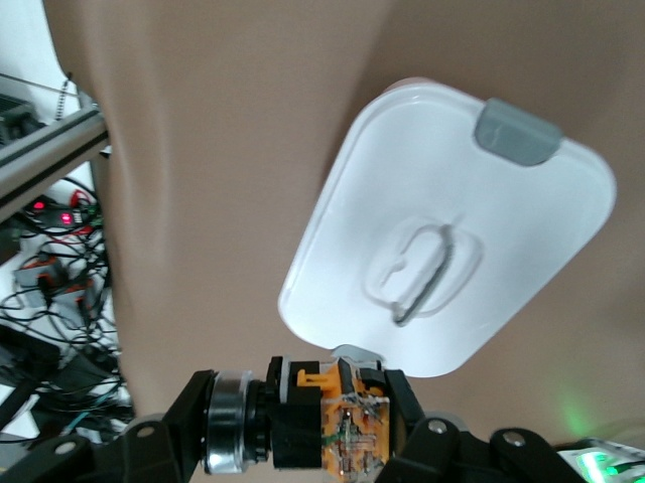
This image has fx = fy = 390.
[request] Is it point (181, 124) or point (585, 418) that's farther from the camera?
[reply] point (585, 418)
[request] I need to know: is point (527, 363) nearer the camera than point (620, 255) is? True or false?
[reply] false
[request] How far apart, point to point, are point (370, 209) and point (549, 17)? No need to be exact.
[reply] approx. 26 centimetres
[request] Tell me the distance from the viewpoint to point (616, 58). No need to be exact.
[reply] approx. 39 centimetres
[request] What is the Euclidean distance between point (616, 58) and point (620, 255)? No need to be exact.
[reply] approx. 27 centimetres
